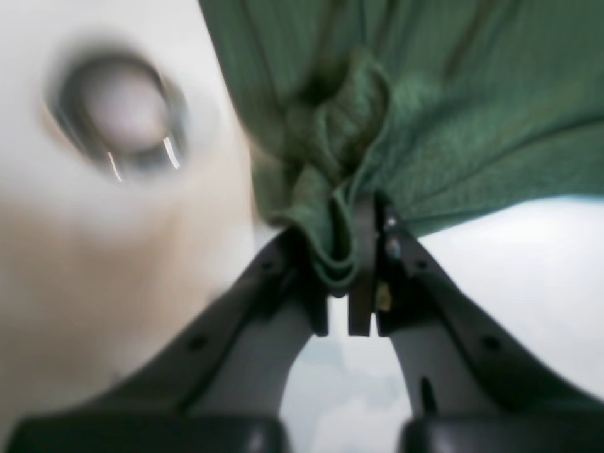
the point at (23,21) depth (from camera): 22.1cm
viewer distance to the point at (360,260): 9.6cm
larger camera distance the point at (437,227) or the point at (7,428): the point at (7,428)
